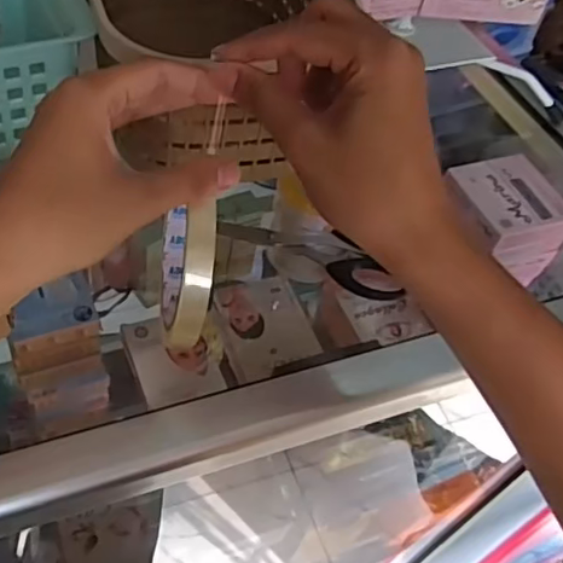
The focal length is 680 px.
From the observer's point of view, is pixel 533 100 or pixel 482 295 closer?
pixel 482 295

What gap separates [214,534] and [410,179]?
1.13m

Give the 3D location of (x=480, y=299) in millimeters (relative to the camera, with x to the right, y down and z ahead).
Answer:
(77, 7, 281)

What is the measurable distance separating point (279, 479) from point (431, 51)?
983 millimetres

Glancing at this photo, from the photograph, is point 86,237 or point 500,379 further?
point 500,379

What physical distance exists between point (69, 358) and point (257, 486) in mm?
915

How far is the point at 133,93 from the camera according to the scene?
0.935 ft

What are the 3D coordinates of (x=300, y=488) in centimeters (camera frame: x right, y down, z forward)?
(3.1, 40.3, 133.0)

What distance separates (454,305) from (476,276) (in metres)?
0.01

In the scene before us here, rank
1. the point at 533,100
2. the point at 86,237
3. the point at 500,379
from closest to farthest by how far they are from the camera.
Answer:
the point at 86,237, the point at 500,379, the point at 533,100

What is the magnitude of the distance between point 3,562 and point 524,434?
337mm

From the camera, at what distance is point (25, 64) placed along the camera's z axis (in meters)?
0.38

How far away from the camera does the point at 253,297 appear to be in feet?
2.04

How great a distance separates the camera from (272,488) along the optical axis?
1.33 m

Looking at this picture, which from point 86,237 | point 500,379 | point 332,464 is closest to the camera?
point 86,237

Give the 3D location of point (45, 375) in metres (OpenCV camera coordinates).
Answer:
(-0.178, 0.071, 0.494)

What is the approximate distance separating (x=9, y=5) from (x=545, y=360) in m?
0.42

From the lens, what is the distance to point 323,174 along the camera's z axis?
288 millimetres

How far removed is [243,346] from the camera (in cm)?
59.5

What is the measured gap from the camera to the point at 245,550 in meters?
1.26

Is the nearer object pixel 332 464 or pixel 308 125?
pixel 308 125

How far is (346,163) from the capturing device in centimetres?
28.4

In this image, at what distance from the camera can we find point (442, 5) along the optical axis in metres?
0.45
